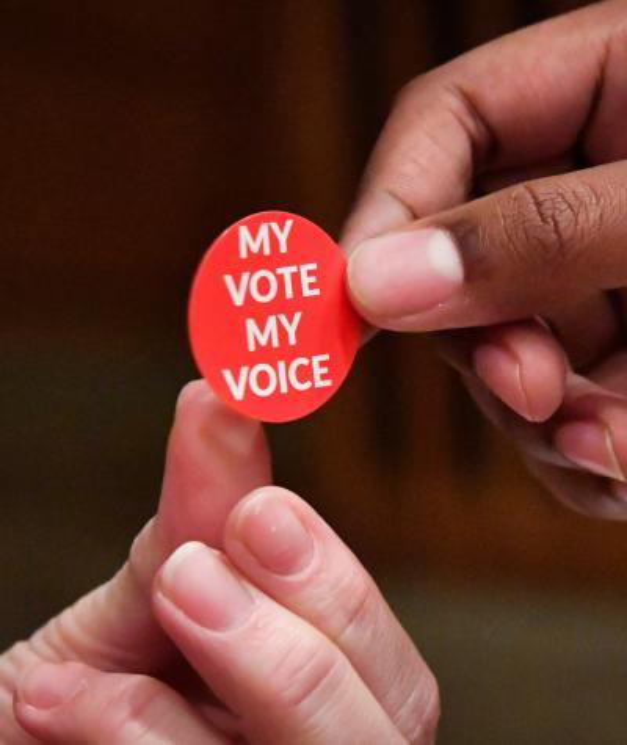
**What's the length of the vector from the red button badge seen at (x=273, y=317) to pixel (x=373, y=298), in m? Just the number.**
0.015

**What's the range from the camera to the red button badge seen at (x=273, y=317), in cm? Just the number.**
21.9

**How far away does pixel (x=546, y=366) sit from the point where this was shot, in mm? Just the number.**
242

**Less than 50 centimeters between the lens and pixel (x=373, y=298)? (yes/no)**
Yes.

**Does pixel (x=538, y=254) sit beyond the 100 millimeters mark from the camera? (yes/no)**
Yes.

